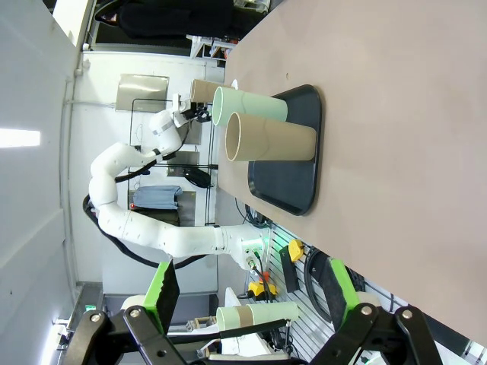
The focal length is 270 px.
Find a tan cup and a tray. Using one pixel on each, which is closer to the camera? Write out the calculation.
Tan cup: at (254, 137), depth: about 43.9 cm
Tray: at (284, 184), depth: about 61.8 cm
Comparison: 43.9 < 61.8
Answer: tan cup
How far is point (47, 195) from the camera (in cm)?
306.4
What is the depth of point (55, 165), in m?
3.327
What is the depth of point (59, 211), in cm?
349.0
